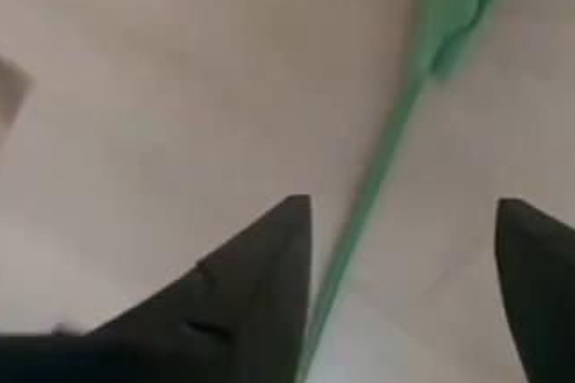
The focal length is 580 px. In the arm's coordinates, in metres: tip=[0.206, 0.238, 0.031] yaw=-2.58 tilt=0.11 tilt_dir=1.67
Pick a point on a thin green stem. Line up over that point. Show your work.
Thin green stem: pixel (374, 179)
Where the gripper would land: (404, 130)
Error right in the image ≈ -0.007 m
Error up in the image ≈ -0.013 m
Image right, in the arm's axes = (cos(yaw), sin(yaw)) = (cos(-2.58), sin(-2.58)) = (-0.846, -0.533)
Image up, in the arm's axes = (-sin(yaw), cos(yaw)) = (0.533, -0.846)
Move = error right · image right + error up · image up = -0.007 · (-0.846, -0.533) + (-0.013) · (0.533, -0.846) = (-0.001, 0.015) m
Goal = tip + move = (0.206, 0.238) + (-0.001, 0.015) = (0.205, 0.253) m
Length of the move = √((-0.001)² + 0.015²) = 0.015 m
Lined up before the move (within 0.02 m)? 0.015 < 0.02, so yes
